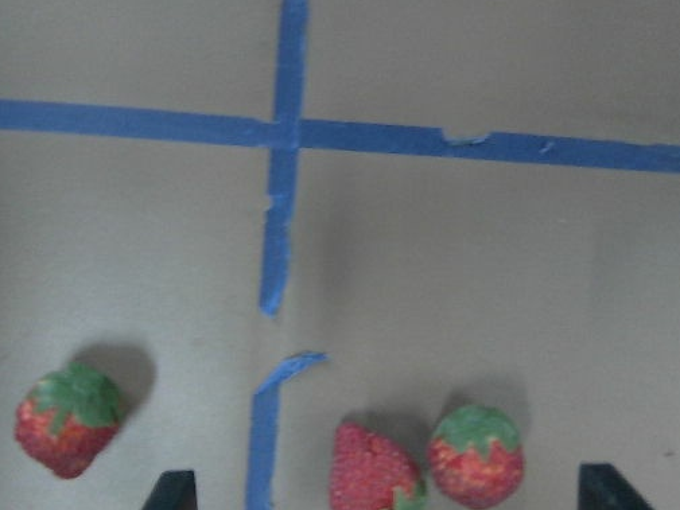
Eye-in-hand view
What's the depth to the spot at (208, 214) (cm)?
Roughly 21.4 centimetres.

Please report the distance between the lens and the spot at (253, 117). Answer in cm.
Roughly 21.1 centimetres.

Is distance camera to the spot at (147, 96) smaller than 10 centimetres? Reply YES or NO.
NO.

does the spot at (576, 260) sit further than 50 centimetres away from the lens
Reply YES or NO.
NO.

